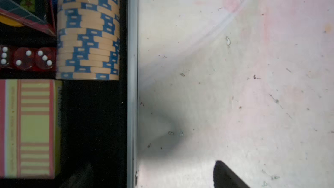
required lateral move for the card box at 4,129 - Left
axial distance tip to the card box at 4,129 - 0.007 m
